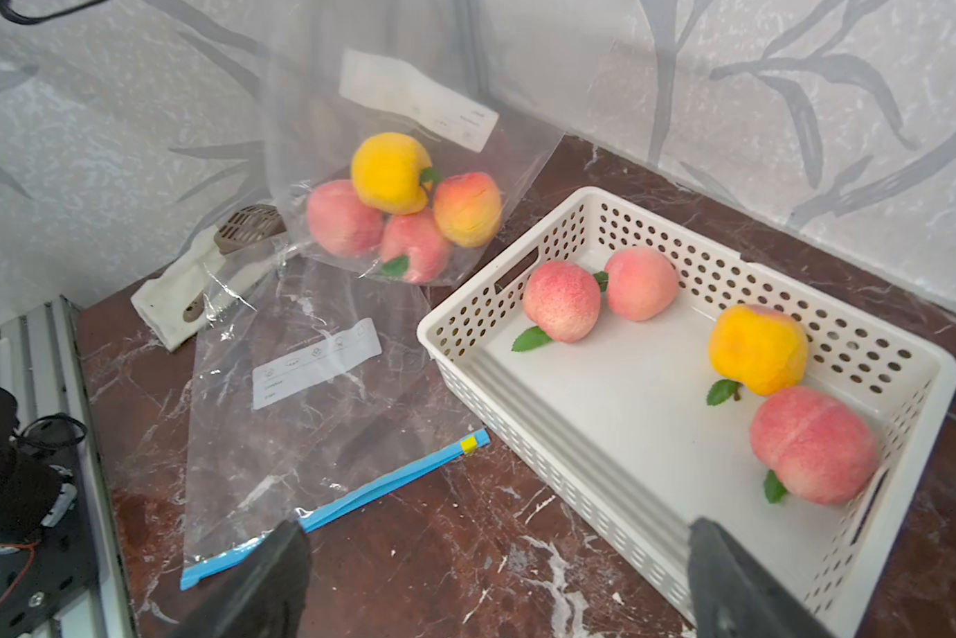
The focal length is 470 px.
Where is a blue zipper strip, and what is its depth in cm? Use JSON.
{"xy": [479, 438], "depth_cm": 43.0}
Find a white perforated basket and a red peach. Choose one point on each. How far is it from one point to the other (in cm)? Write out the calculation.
White perforated basket: at (599, 410), depth ≈ 43.3 cm
Red peach: at (562, 294), depth ≈ 44.1 cm
Gap in the image plane ≈ 10.5 cm
Depth gap = 44.1 − 43.3 = 0.8 cm
Total distance = √(gap in the image plane² + depth gap²) = √(10.5² + 0.8²) = 10.5 cm
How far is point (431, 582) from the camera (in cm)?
36.2
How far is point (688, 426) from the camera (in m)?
0.414
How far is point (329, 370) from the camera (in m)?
0.504
